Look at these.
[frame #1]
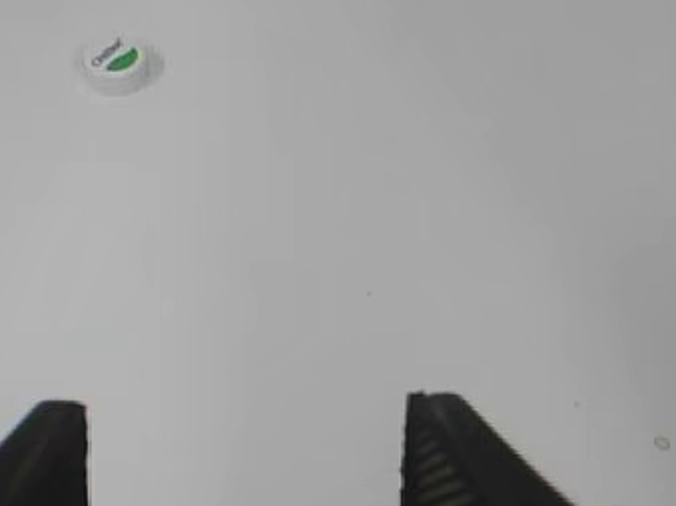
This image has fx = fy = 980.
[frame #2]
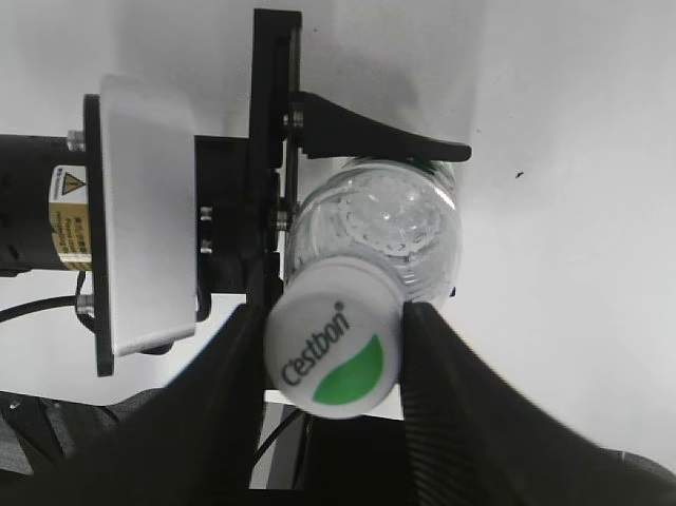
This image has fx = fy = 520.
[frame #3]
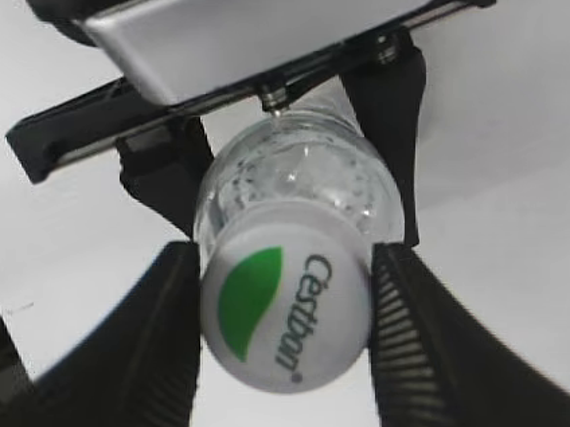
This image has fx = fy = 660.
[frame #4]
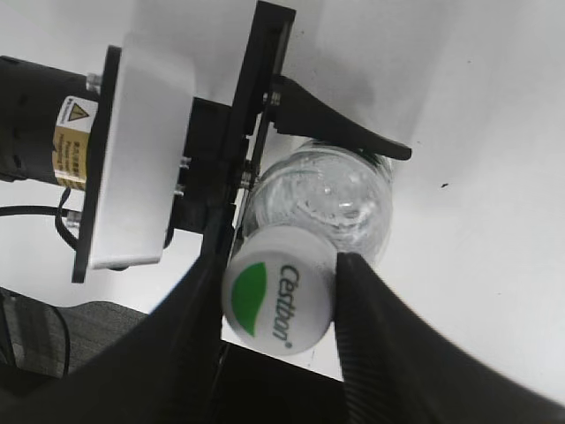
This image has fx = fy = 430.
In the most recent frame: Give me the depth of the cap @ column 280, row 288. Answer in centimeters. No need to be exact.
11

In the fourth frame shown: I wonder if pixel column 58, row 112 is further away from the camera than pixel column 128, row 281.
nope

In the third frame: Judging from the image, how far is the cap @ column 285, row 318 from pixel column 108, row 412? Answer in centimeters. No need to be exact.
4

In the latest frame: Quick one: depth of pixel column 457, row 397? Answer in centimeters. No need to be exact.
6

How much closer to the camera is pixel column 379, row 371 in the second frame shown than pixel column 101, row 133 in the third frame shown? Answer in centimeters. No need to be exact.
10

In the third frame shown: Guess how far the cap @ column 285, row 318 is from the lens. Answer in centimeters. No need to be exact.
11

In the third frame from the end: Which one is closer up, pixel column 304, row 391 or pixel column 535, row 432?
pixel column 535, row 432

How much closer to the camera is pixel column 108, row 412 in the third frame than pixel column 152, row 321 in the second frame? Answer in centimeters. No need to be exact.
6

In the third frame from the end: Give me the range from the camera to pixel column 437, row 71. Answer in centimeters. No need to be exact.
25

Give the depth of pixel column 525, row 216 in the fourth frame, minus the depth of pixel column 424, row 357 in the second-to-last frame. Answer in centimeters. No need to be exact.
17

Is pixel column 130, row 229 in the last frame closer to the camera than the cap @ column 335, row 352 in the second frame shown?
nope

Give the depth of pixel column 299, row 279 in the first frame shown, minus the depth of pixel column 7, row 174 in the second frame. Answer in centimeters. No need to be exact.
23

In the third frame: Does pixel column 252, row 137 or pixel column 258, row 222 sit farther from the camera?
pixel column 252, row 137

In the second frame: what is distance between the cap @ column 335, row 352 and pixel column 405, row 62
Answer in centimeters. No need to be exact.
19

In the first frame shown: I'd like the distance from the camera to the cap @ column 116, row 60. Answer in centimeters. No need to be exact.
46

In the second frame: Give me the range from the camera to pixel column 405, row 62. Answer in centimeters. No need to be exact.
25

